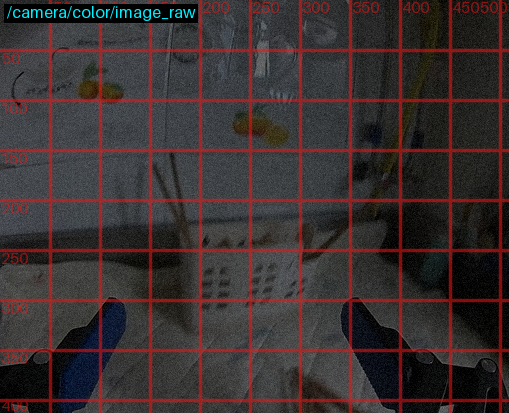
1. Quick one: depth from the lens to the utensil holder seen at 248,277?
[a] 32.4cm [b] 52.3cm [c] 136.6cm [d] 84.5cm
[a] 32.4cm
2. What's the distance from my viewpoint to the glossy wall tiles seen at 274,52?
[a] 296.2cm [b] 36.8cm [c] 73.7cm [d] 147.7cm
[b] 36.8cm
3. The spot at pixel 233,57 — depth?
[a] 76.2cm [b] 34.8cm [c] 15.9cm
[b] 34.8cm
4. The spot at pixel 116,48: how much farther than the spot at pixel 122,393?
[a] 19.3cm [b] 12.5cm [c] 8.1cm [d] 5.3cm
[d] 5.3cm
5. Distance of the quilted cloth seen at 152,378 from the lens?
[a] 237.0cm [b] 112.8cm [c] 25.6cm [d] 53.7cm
[c] 25.6cm
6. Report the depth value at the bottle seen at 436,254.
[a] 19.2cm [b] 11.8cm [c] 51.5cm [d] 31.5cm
[c] 51.5cm
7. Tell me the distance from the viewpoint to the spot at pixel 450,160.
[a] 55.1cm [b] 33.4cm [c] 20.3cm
[a] 55.1cm
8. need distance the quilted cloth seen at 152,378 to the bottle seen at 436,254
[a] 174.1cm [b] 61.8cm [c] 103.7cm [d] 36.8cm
[b] 61.8cm
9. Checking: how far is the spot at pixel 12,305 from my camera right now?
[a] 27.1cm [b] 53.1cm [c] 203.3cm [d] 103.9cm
[a] 27.1cm
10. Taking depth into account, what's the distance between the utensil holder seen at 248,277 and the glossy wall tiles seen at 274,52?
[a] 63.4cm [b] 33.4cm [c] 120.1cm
[b] 33.4cm
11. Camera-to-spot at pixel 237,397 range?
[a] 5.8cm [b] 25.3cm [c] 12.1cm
[b] 25.3cm
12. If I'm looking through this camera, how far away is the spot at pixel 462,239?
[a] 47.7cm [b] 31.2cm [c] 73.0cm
[a] 47.7cm
